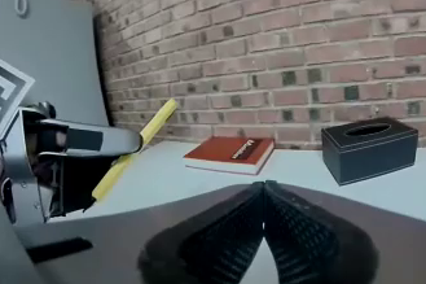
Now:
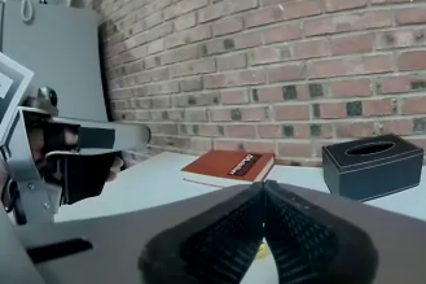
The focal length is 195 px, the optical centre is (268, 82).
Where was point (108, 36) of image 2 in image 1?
[103, 28]
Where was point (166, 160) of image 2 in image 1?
[166, 148]
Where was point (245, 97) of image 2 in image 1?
[245, 84]
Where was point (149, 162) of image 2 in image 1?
[149, 151]
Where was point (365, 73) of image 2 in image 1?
[362, 58]
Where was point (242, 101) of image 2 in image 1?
[242, 88]
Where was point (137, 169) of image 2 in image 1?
[138, 158]
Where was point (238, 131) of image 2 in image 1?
[238, 117]
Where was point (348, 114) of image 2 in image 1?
[346, 98]
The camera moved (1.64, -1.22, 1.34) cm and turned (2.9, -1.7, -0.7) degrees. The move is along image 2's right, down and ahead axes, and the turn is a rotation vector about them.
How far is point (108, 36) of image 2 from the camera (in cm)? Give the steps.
Same point in image 1: (103, 28)
Lens distortion: too large to triangulate
Depth ~ 87.7 cm
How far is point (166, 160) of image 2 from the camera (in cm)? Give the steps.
Same point in image 1: (166, 148)
Lens distortion: too large to triangulate
Depth ~ 68.8 cm
